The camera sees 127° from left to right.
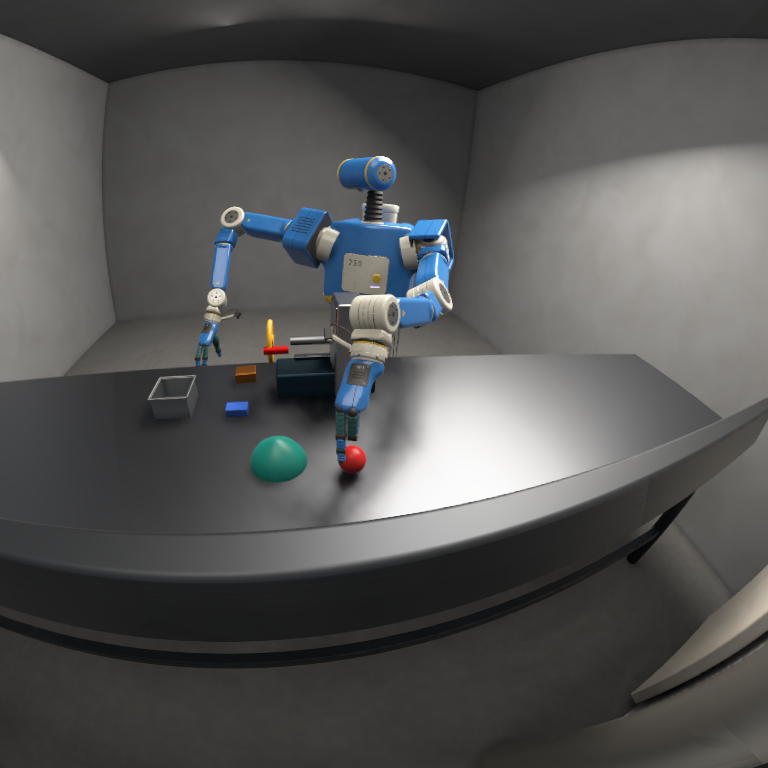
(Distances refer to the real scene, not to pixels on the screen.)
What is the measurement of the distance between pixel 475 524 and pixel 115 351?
12.154 ft

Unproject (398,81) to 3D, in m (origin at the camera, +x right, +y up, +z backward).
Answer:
(0.164, 3.417, -2.846)

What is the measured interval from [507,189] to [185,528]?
370.8 centimetres

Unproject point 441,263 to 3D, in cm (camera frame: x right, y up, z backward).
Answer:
(17.1, 35.8, -97.4)

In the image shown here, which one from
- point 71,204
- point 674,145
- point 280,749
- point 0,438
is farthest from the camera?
point 71,204

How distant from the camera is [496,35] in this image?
164.3 cm

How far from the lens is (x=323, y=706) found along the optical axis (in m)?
0.785

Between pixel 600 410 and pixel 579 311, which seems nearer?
pixel 600 410

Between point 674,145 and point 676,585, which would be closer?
point 676,585

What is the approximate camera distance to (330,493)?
613 mm

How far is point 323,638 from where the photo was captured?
40.20 inches

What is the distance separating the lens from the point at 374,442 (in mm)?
754

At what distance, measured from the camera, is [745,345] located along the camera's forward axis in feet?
3.547

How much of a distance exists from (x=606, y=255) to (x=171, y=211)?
4.189 m

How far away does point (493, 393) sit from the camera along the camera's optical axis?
0.990 m

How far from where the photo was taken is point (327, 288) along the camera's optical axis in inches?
46.73

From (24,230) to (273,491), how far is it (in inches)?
122.70

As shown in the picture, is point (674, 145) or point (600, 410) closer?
point (600, 410)

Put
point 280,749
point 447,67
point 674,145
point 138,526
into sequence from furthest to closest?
point 447,67 → point 674,145 → point 280,749 → point 138,526

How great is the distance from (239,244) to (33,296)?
228.9 centimetres

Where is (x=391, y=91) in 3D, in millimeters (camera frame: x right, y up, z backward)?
(84, 3285, -2903)

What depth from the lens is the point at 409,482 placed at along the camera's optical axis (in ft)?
2.156

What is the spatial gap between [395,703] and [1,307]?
130.05 inches
